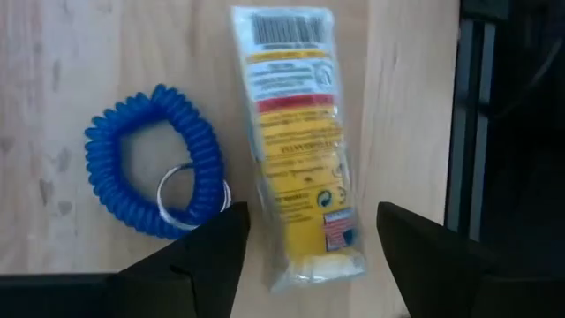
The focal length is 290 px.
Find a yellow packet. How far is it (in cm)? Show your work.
Pixel: (298, 141)
Edge pixels: (252, 148), (343, 135)
Span in the image = √((343 − 252)² + (148 − 135)²) = 92 px
Actual span ≈ 3.2 cm
Distance from the camera = focal length × actual span / span in the image = 290 × 3.2 / 92 = 10.1 cm
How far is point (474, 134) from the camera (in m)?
0.131
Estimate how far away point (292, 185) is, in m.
0.093
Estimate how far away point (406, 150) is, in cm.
12.5
